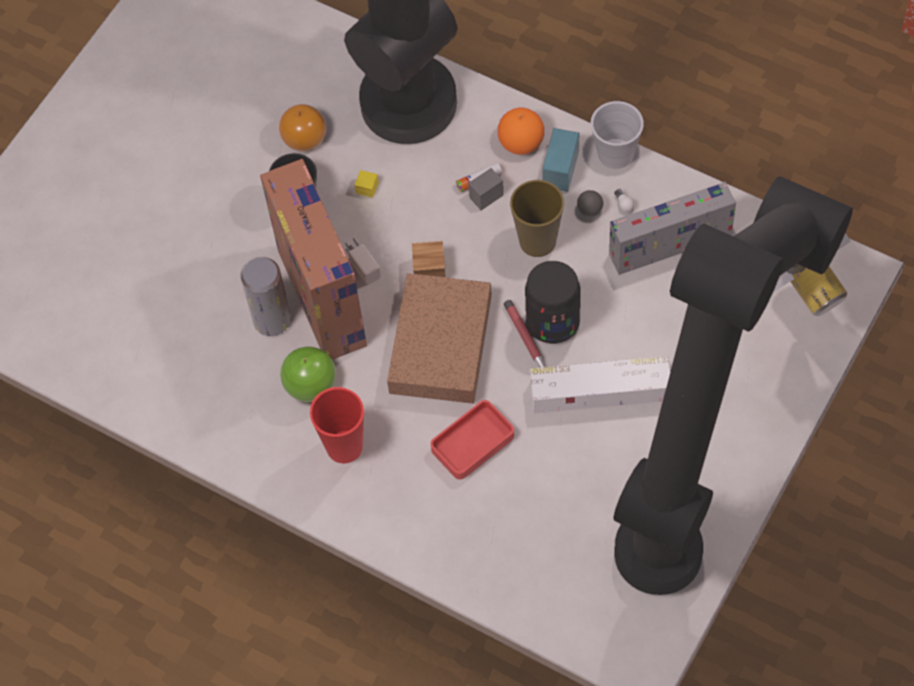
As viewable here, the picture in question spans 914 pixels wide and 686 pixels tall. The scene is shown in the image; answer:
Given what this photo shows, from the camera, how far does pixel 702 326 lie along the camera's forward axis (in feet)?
7.493

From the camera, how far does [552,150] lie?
115.63 inches

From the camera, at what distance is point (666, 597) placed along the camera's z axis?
268.1cm

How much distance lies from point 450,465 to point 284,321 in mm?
309

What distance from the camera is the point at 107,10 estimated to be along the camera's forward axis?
13.953 ft

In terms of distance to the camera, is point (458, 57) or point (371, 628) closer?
point (371, 628)

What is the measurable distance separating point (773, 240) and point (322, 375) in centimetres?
71.4

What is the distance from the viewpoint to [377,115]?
9.822 ft

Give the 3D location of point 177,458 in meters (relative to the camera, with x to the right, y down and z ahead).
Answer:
(-0.369, 0.153, 2.800)

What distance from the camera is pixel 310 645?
11.864ft

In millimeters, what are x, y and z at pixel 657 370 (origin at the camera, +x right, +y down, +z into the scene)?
(263, 36, 2784)

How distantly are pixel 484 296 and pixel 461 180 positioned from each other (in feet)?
0.659

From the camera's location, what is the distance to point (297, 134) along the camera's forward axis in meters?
2.965

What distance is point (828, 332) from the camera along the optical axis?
2844mm

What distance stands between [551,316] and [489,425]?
166 mm

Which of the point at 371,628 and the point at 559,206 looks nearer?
the point at 559,206

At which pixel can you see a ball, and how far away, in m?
[589, 203], 2.913 m

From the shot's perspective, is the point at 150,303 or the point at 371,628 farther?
the point at 371,628
